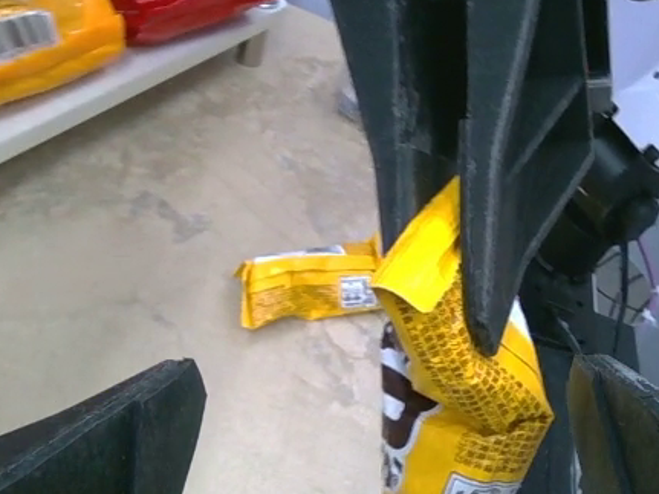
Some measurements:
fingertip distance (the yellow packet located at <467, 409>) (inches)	0.8
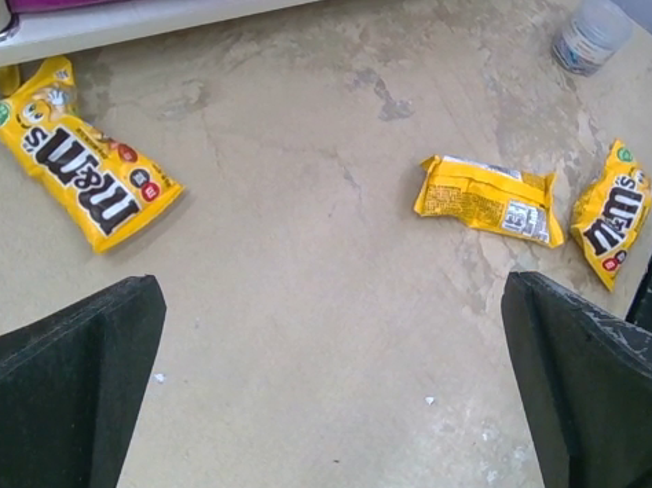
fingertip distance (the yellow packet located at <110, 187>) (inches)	9.7
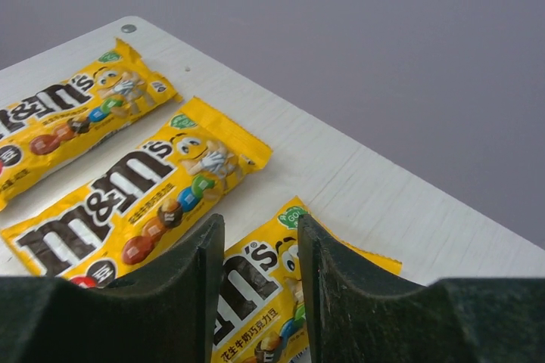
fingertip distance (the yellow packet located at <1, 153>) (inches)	5.5
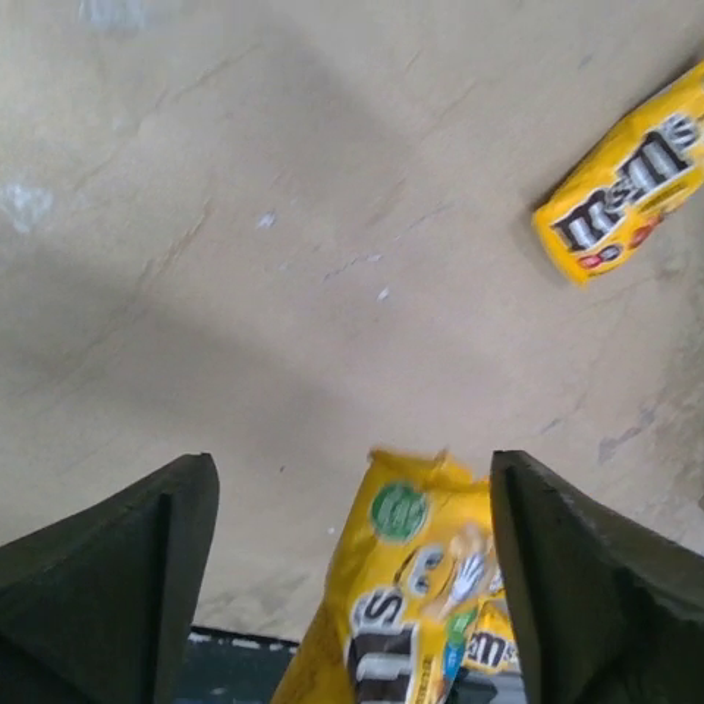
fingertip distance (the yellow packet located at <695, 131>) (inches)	9.5
